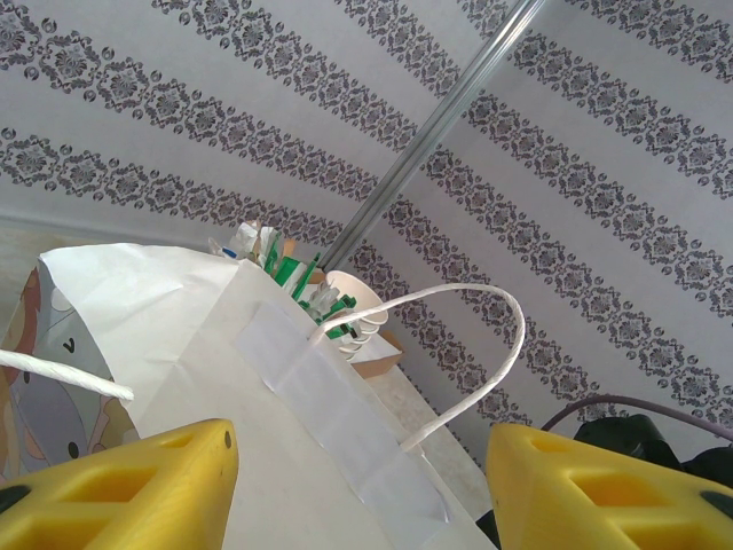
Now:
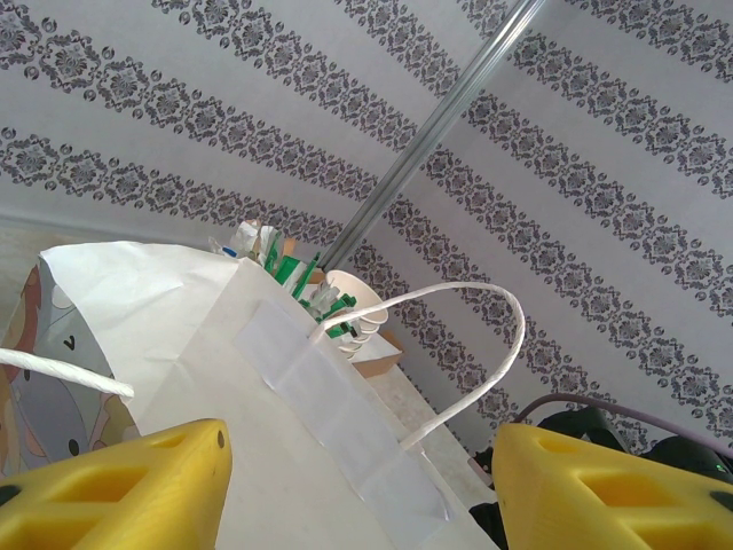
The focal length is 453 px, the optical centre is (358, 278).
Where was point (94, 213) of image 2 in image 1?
[94, 214]
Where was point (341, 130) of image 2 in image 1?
[341, 130]
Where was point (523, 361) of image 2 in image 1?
[523, 362]
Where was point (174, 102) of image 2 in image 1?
[174, 102]
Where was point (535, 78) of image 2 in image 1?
[535, 78]
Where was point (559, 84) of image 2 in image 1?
[559, 84]
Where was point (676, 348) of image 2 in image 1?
[676, 349]
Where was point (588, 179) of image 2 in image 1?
[588, 179]
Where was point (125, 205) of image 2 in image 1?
[125, 206]
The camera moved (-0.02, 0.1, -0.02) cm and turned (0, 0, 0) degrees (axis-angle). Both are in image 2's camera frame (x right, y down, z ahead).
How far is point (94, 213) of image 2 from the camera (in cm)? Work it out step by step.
Match in image 1: (94, 214)
Lens distortion: small
Without the rotation = (94, 214) rotated by (0, 0, 0) degrees = (94, 214)
Shift in y = 214 - 213 = 1 px, too small to triangulate
Estimated depth ≈ 64.1 cm
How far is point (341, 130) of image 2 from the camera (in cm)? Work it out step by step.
Match in image 1: (341, 130)
Lens distortion: small
Without the rotation = (341, 130) rotated by (0, 0, 0) degrees = (341, 130)
Shift in x = 341 - 341 = 0 px, too small to triangulate
Estimated depth ≈ 82.1 cm
